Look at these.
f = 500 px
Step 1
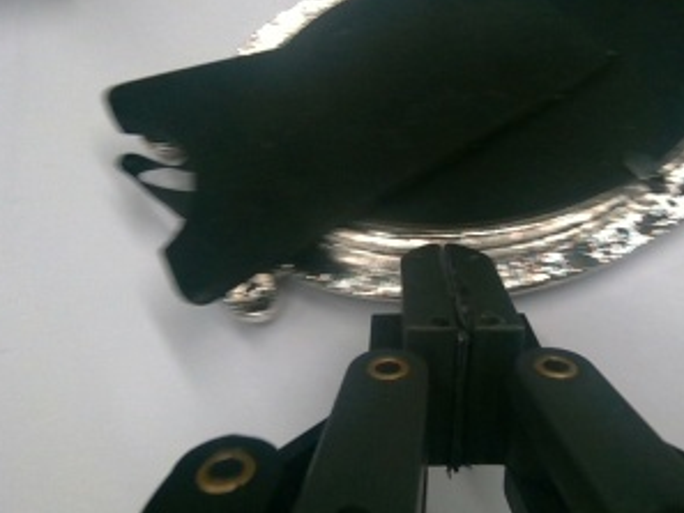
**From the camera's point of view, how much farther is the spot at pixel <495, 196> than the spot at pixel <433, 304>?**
about 2.7 cm

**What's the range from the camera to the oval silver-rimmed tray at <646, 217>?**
about 10.6 cm

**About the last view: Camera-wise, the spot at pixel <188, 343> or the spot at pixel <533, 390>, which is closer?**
the spot at pixel <533, 390>

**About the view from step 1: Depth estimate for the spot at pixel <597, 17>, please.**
about 15.1 cm

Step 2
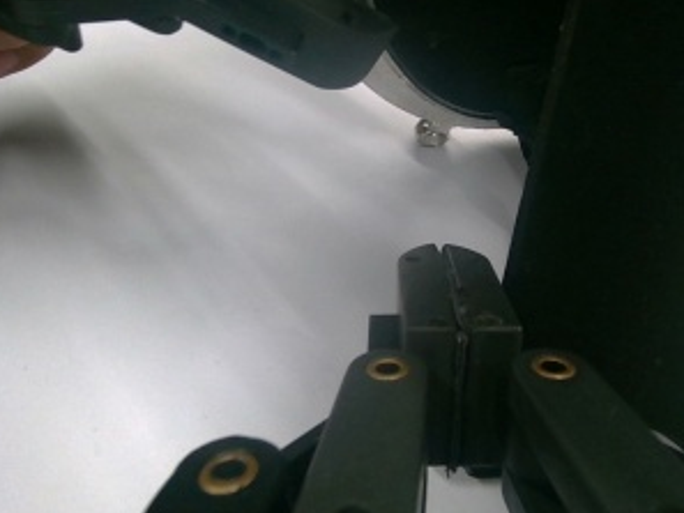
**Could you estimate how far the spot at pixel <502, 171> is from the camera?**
about 16.8 cm

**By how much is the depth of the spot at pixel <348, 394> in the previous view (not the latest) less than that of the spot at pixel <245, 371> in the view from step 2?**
7.2 cm

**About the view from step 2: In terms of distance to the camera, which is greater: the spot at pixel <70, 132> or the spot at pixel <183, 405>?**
the spot at pixel <70, 132>

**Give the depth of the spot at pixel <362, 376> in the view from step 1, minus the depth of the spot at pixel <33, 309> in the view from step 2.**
-8.7 cm

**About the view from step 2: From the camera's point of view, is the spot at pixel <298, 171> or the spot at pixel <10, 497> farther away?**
the spot at pixel <298, 171>

